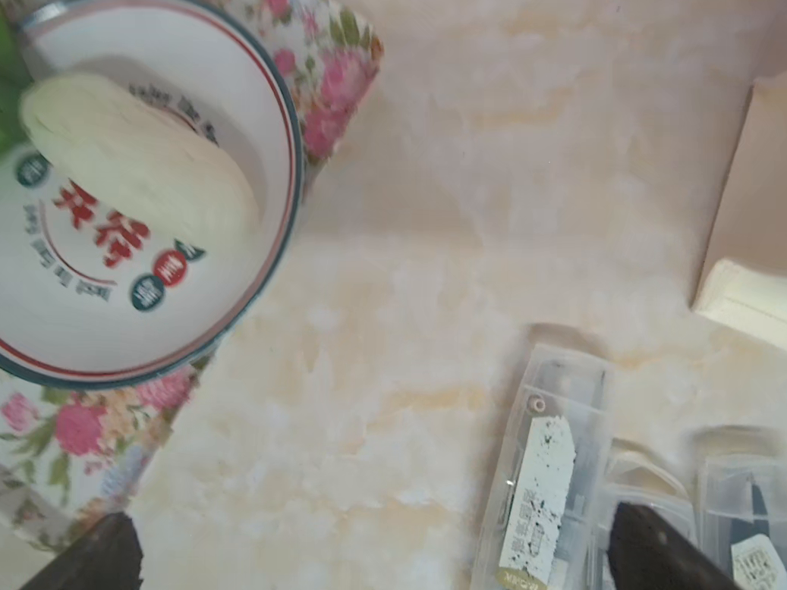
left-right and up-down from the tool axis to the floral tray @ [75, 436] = Left by 0.149 m, then down by 0.105 m.
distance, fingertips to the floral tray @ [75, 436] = 0.224 m.
